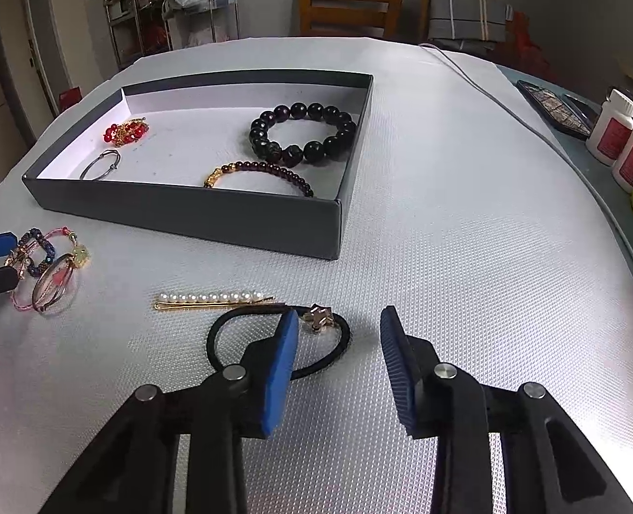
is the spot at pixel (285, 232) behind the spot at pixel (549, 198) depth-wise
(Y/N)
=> N
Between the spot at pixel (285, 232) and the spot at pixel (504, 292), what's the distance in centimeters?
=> 12.0 cm
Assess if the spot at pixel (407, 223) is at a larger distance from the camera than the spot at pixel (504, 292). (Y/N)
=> Y
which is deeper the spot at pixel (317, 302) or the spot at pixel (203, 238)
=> the spot at pixel (203, 238)
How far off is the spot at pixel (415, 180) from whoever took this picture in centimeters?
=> 19.2 cm
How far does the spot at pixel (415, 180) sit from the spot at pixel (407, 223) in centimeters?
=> 4.3 cm
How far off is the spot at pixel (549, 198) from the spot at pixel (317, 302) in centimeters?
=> 20.2 cm
